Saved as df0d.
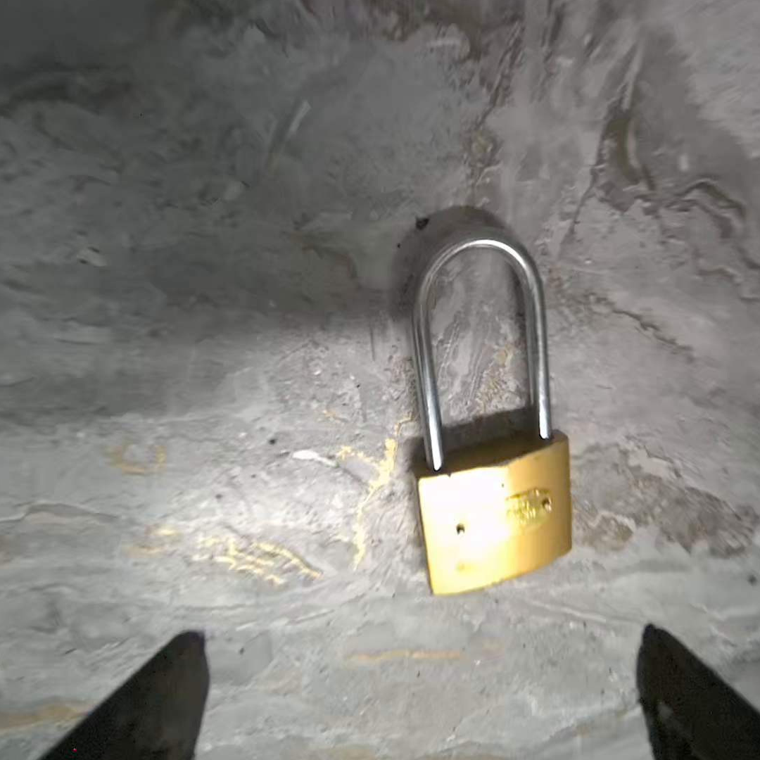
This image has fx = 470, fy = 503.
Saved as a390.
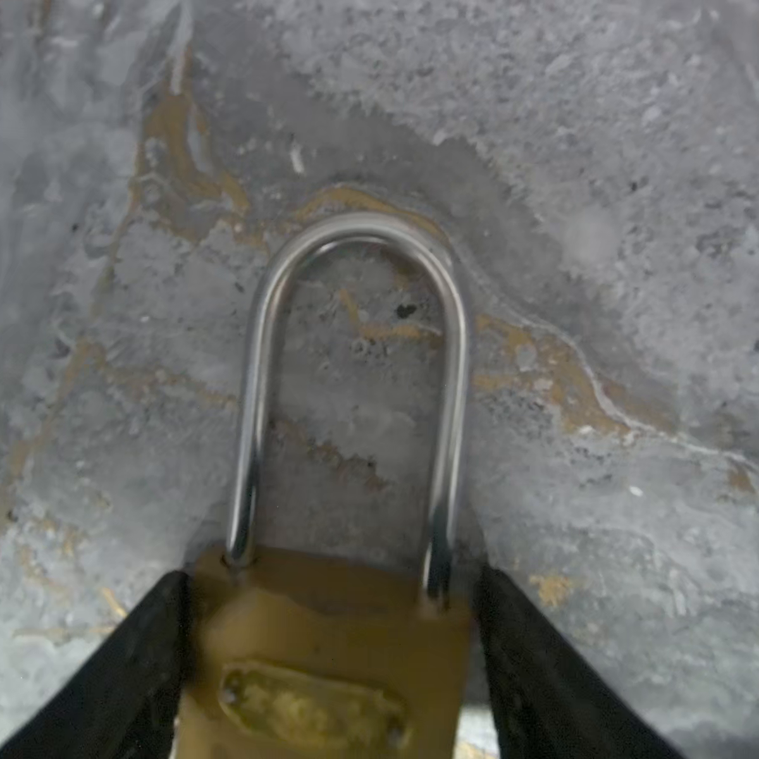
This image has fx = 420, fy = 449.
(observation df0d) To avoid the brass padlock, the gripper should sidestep left.
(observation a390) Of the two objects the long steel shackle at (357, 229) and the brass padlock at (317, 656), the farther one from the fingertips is the long steel shackle.
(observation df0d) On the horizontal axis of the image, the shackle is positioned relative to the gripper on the right.
